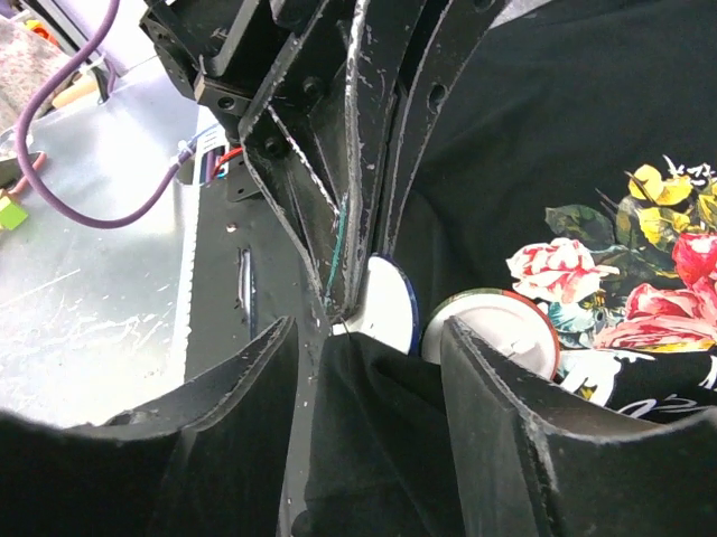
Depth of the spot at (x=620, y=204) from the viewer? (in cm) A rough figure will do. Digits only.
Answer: 29
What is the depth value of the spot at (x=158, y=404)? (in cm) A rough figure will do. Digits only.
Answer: 8
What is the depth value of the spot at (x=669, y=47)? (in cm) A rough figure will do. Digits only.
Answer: 35
